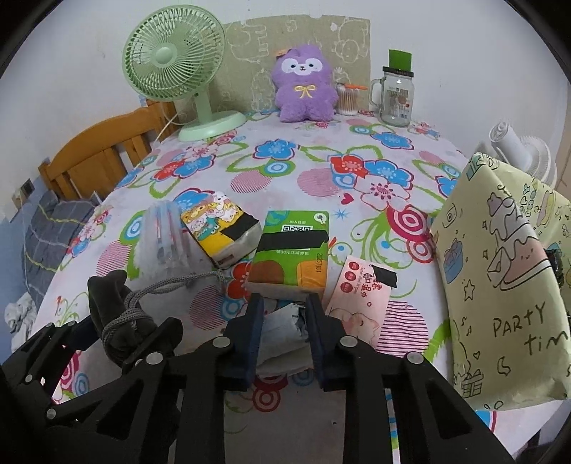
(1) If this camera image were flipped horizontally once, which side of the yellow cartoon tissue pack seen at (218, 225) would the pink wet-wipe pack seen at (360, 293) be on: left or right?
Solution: left
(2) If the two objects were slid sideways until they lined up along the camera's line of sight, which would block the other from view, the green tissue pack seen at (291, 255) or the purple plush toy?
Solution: the green tissue pack
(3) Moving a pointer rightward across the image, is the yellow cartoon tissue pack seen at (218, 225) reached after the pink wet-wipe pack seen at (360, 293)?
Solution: no
